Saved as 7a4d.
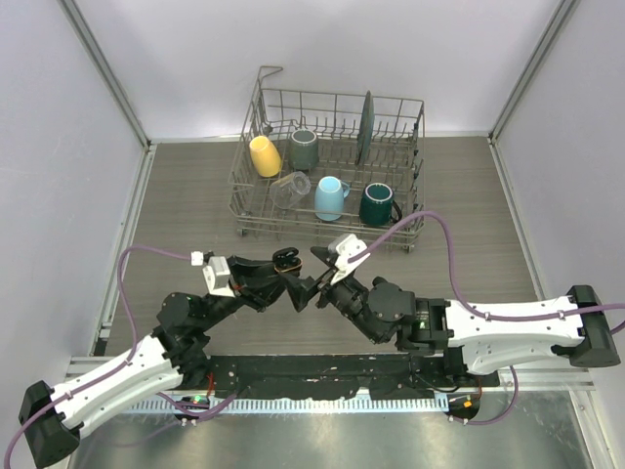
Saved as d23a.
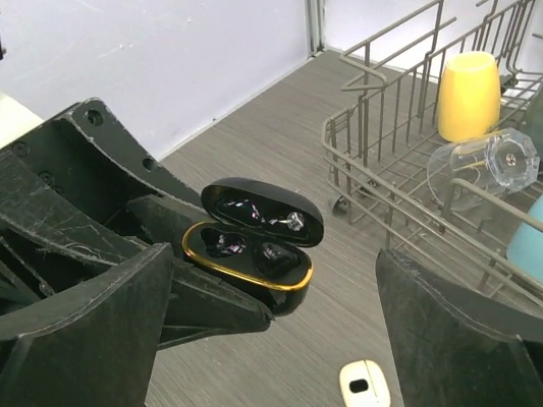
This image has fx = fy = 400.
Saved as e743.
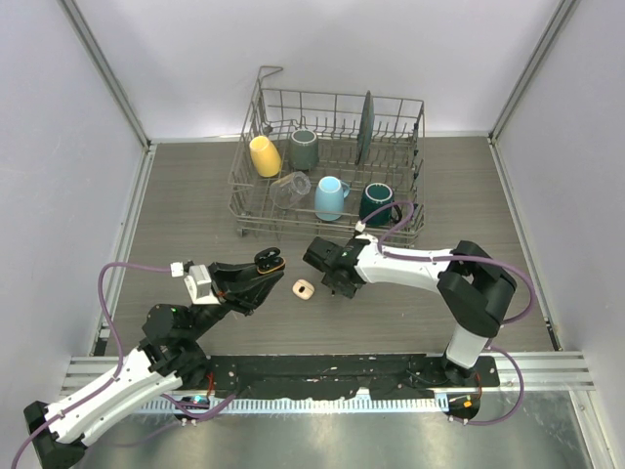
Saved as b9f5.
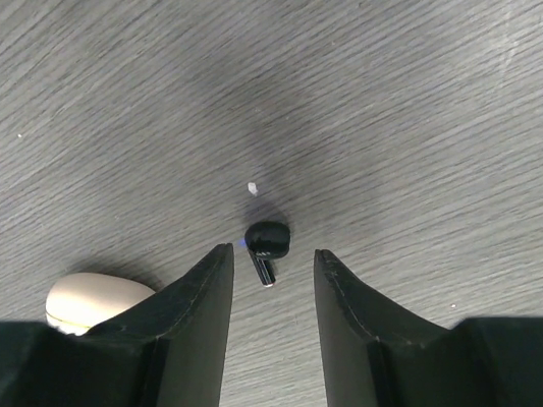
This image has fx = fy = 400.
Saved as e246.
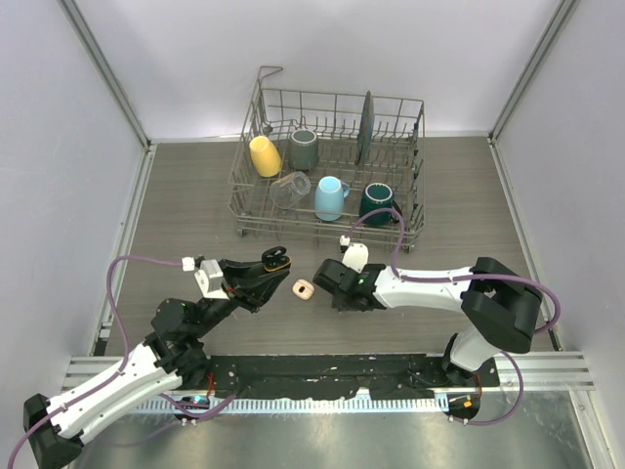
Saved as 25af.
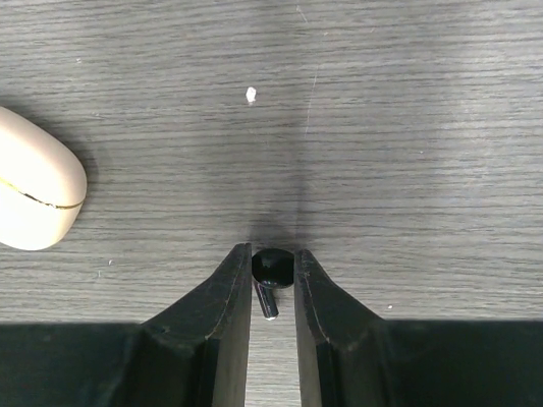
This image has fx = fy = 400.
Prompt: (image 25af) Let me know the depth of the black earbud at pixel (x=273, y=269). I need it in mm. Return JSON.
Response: {"value_mm": 147}

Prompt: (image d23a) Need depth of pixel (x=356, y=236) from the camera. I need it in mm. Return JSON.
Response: {"value_mm": 526}

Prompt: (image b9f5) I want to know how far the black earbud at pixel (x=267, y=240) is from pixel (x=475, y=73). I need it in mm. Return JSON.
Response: {"value_mm": 90}

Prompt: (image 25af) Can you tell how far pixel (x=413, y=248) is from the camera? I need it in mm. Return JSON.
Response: {"value_mm": 144}

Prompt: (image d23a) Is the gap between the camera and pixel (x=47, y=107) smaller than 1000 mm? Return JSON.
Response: {"value": true}

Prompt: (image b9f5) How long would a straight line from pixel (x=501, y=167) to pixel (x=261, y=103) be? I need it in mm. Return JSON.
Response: {"value_mm": 85}

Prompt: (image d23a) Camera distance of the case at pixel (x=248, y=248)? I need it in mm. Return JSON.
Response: {"value_mm": 164}

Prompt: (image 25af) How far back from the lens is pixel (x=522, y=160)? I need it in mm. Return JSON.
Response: {"value_mm": 128}

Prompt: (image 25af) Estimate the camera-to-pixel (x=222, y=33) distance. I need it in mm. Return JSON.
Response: {"value_mm": 128}

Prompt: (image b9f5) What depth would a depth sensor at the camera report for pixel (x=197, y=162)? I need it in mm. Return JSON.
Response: {"value_mm": 152}

